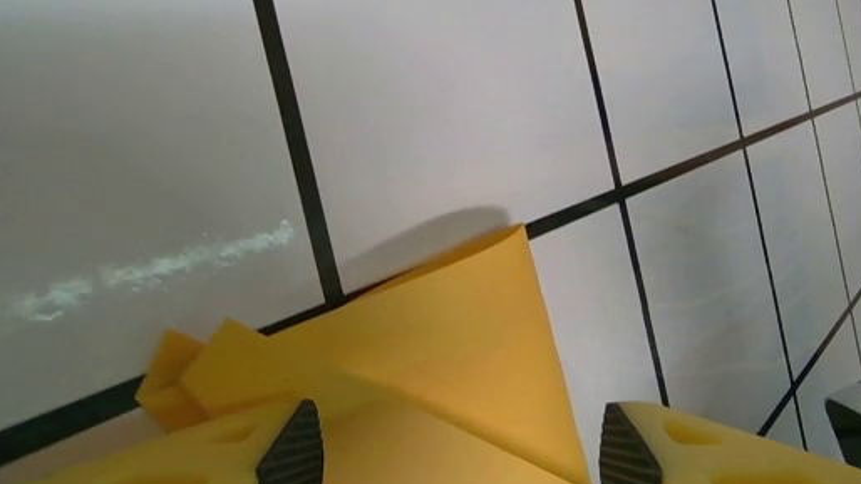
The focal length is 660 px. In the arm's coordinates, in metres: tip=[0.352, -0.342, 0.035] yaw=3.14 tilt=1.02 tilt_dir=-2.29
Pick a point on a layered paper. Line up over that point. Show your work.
Layered paper: pixel (454, 355)
Spot straight below the gripper: (354, 418)
Error right in the picture ≈ 0.023 m
Error up in the picture ≈ 0.010 m
Picture right, in the arm's axes = (cos(yaw), sin(yaw)) = (cos(3.14), sin(3.14)) = (-1.000, 0.002)
Picture up, in the arm's axes = (-sin(yaw), cos(yaw)) = (-0.002, -1.000)
Move = error right · picture right + error up · picture up = 0.023 · (-1.000, 0.002) + 0.010 · (-0.002, -1.000) = (-0.023, -0.010) m
New position = tip + move = (0.352, -0.342) + (-0.023, -0.010) = (0.329, -0.352) m
Length of the move = √((-0.023)² + (-0.010)²) = 0.025 m
Lined up already (within 0.02 m)? 0.025 ≥ 0.02, so no
